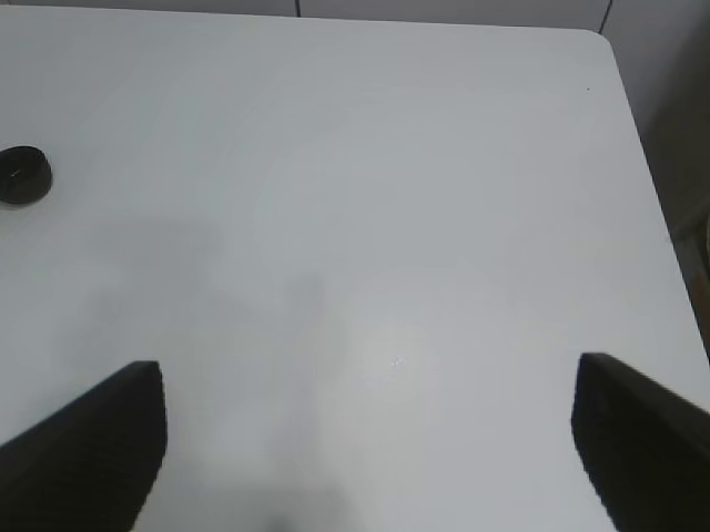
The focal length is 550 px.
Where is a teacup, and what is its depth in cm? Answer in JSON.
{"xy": [22, 176], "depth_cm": 49.9}
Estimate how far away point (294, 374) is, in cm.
41.9
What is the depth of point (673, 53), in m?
0.78
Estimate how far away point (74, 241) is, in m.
0.48
